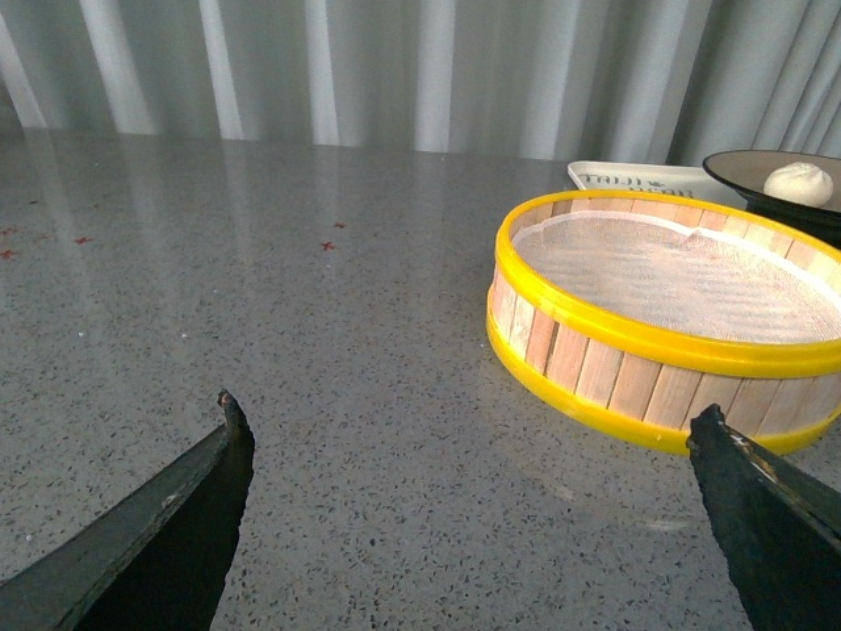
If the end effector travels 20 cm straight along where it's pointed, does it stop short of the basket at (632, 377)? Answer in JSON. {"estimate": false}
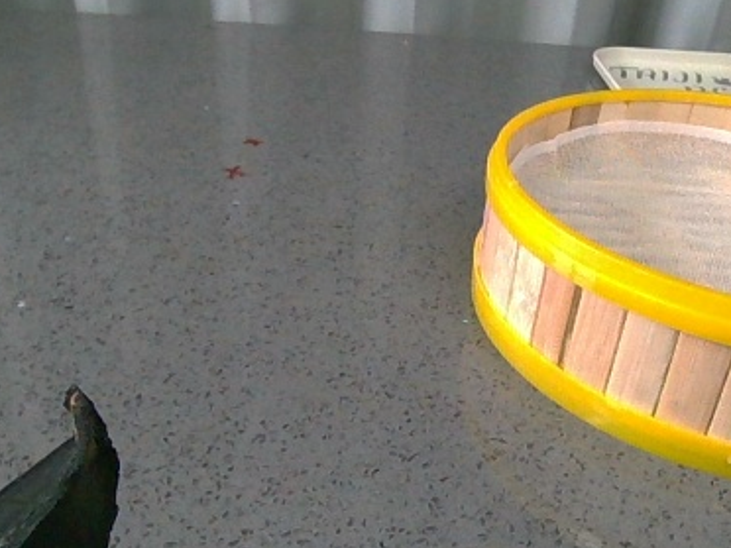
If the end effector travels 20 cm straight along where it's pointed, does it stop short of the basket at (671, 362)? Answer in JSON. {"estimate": false}
